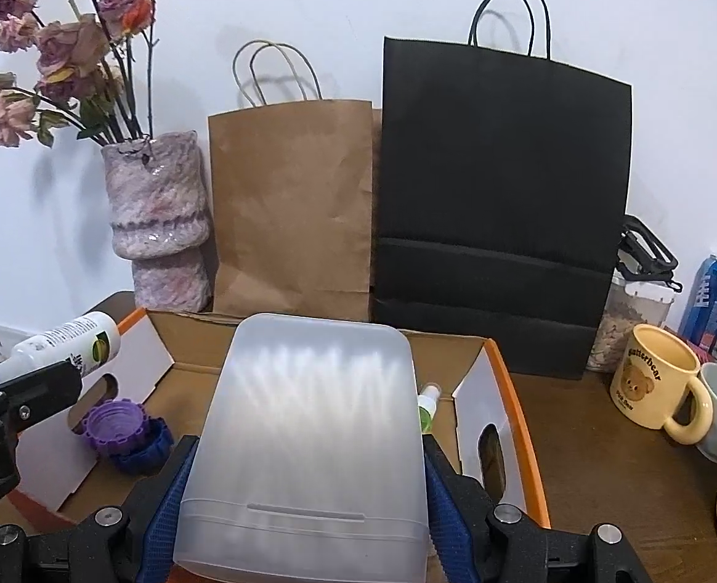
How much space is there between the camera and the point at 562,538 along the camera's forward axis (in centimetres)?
6.5

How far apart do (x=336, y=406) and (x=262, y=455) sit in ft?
0.082

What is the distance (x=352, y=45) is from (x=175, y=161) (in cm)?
24.9

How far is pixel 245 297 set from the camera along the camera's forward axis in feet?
1.492

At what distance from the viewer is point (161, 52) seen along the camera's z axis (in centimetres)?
40.3

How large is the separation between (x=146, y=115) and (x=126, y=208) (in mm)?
176

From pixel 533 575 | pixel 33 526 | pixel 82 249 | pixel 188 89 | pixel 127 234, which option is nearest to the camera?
pixel 533 575

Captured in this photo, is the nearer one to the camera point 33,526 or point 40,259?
point 33,526

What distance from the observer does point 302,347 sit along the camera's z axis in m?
0.115

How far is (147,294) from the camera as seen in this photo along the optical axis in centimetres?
42.9

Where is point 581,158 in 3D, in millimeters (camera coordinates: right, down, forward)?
(214, -131, 300)

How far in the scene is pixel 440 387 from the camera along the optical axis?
32.3 cm

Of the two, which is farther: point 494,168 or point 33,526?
point 494,168

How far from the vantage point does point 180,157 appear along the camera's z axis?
0.383 m

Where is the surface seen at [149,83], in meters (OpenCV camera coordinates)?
(-0.277, -0.306, 0.415)

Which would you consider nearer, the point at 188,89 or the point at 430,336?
the point at 430,336

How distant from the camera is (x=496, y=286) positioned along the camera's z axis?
14.21 inches

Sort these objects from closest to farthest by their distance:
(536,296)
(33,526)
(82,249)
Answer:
(33,526) < (536,296) < (82,249)

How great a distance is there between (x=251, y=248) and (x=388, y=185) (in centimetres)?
19.0

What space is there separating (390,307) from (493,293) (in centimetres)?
10.6

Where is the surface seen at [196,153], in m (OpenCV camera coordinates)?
(-0.191, -0.175, 0.411)

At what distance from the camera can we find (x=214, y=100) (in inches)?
16.95

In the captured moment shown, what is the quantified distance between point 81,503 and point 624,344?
552 mm
